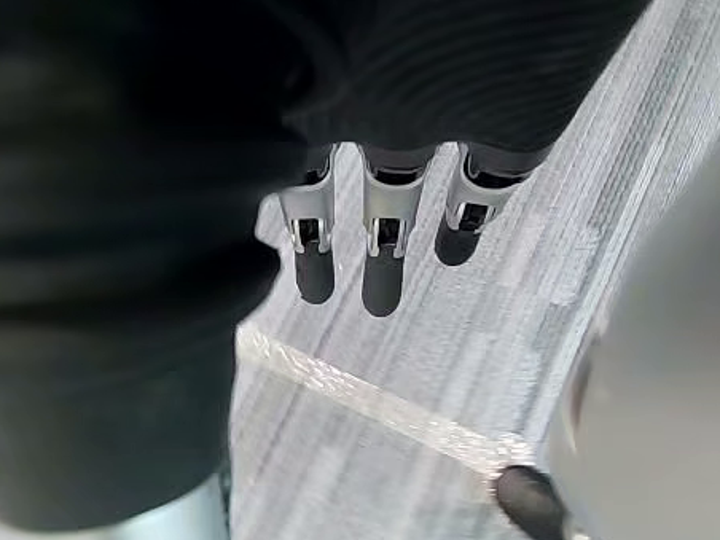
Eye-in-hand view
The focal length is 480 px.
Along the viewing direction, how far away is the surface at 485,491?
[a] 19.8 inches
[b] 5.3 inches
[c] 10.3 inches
a
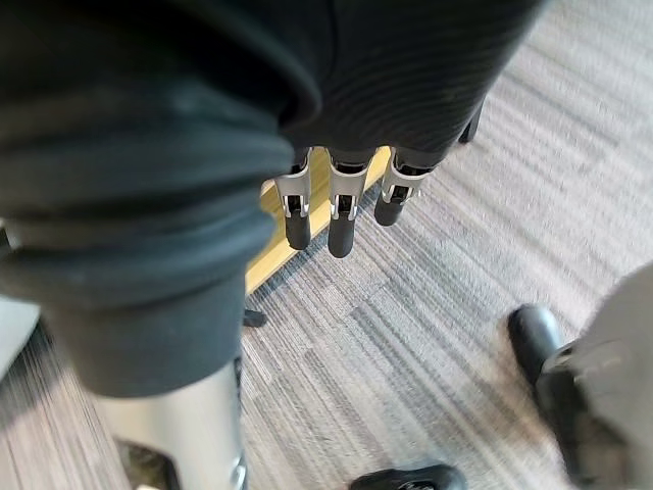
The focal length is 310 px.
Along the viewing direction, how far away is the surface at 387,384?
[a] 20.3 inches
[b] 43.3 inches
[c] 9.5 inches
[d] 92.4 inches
a
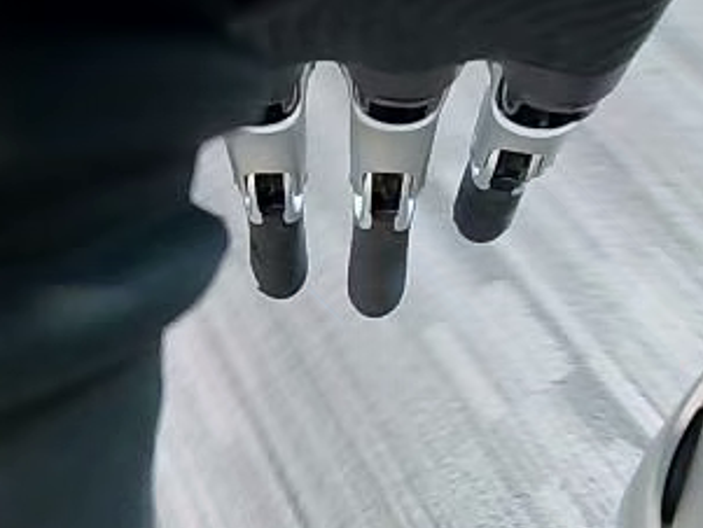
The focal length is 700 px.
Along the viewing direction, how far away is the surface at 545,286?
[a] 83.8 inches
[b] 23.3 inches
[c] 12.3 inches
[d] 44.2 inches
b
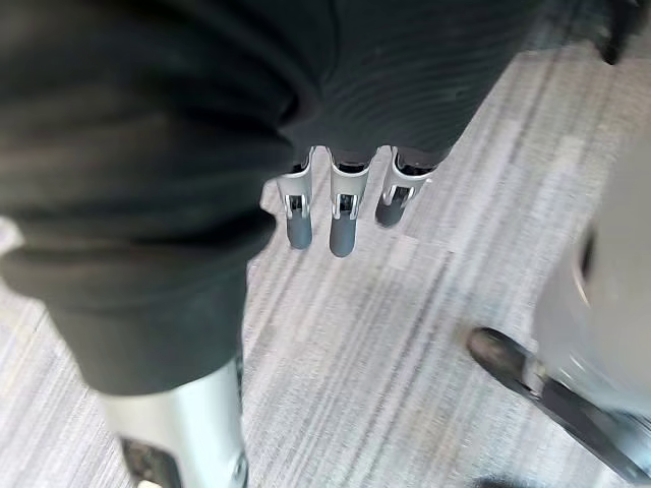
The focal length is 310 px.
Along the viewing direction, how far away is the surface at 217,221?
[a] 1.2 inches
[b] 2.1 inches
b
